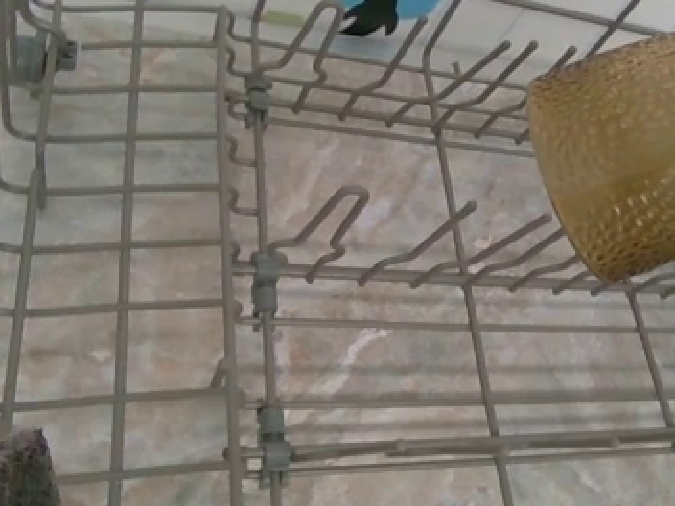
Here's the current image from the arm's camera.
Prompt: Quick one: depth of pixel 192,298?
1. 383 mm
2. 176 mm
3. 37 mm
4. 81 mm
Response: 1. 383 mm

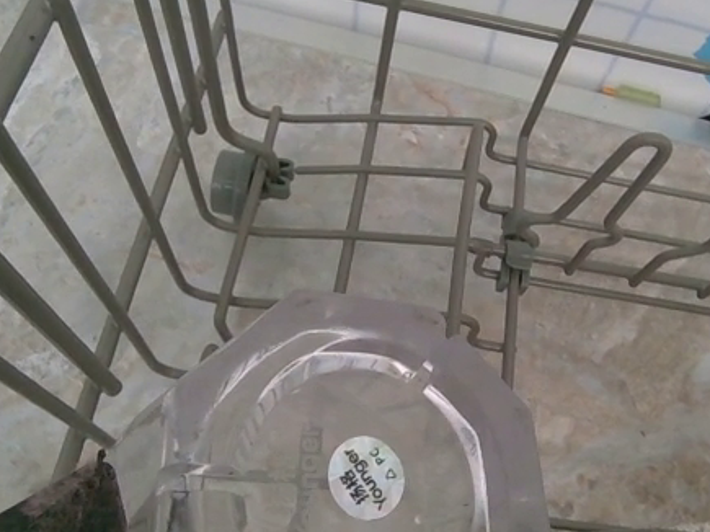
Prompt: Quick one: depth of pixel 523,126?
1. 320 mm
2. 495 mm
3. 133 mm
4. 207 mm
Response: 1. 320 mm

